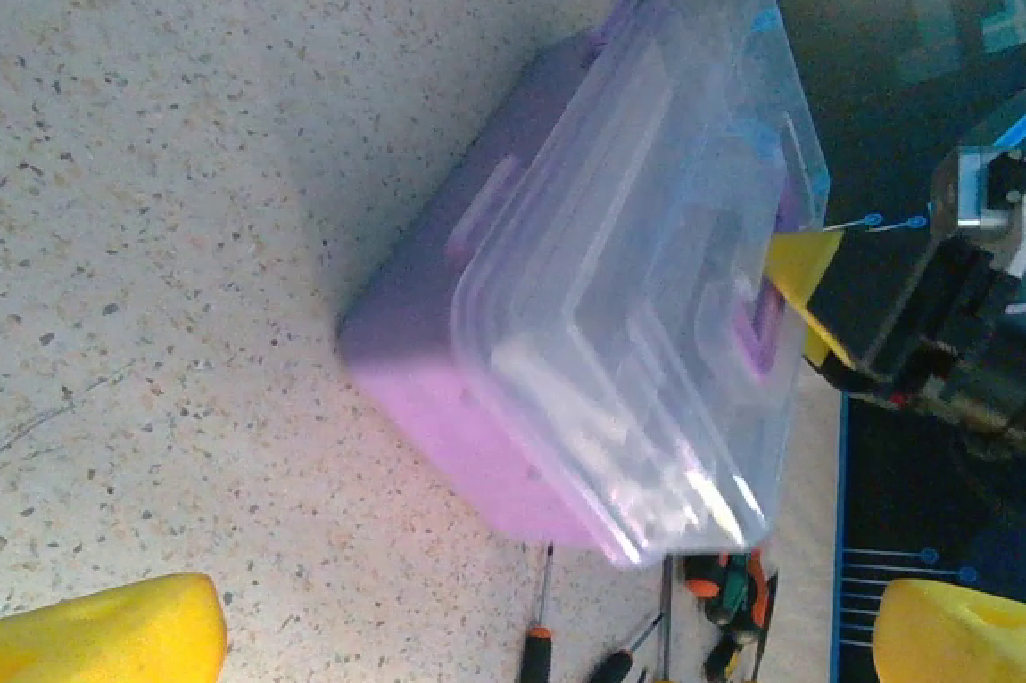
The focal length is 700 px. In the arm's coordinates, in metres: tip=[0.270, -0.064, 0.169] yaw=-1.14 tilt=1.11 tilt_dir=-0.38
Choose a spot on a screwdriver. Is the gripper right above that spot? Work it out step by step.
Screwdriver: at (614, 667)
Going straight down, the gripper lands at: (57, 551)
Error right in the image ~ 0.279 m
Error up in the image ~ -0.079 m
Image right, in the arm's axes = (cos(yaw), sin(yaw)) = (cos(-1.14), sin(-1.14)) = (0.418, -0.909)
Image up, in the arm's axes = (-sin(yaw), cos(yaw)) = (0.909, 0.418)
Move = error right * image right + error up * image up = 0.279 * (0.418, -0.909) + (-0.079) * (0.909, 0.418) = (0.045, -0.287) m
Goal = tip + move = (0.270, -0.064) + (0.045, -0.287) = (0.315, -0.351) m
Length of the move = sqrt(0.045**2 + (-0.287)**2) = 0.291 m
Lined up (within 0.02 m)? 0.291 >= 0.02, so no
